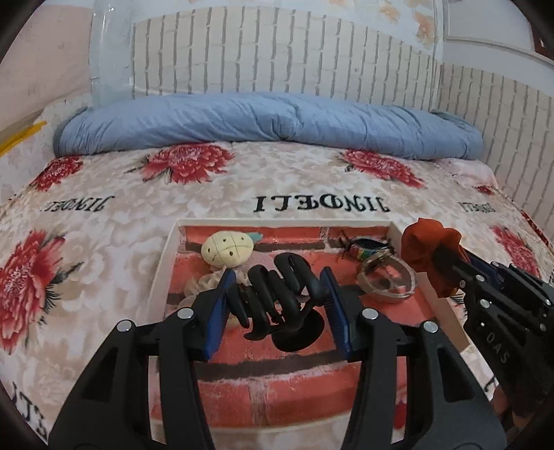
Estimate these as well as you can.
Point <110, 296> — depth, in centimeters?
Point <110, 296> sits about 19 centimeters away.
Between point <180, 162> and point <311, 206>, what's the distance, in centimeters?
Roughly 34 centimeters.
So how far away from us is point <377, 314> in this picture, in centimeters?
The depth is 7 centimeters.
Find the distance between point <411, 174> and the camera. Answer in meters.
0.59 meters or so.
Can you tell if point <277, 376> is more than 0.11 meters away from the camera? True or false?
True
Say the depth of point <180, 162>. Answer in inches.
Somewhere near 19 inches.
